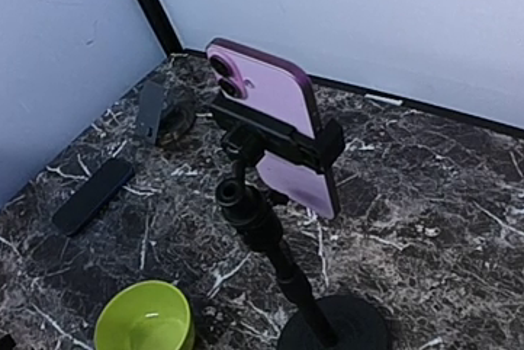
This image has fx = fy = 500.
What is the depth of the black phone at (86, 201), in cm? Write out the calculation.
Real span ≈ 15.4 cm
Opposite edges: (58, 230), (127, 161)
Span in the image = √((127 − 58)² + (230 − 161)²) = 98 px
Depth = focal length × real span ÷ span in the image = 500 × 15.4 ÷ 98 = 78.6 cm
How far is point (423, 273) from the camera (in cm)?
47.1
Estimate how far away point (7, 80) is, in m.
0.832
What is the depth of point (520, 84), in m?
0.533
